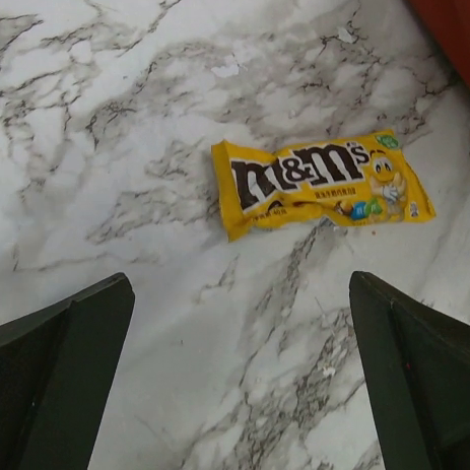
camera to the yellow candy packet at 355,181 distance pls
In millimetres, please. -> Somewhere near 207 mm.
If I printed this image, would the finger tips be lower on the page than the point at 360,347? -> No.
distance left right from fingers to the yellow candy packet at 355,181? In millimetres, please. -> Something like 58 mm to the right.
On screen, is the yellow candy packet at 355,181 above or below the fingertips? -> In the 2D image, the yellow candy packet at 355,181 is above the fingertips.
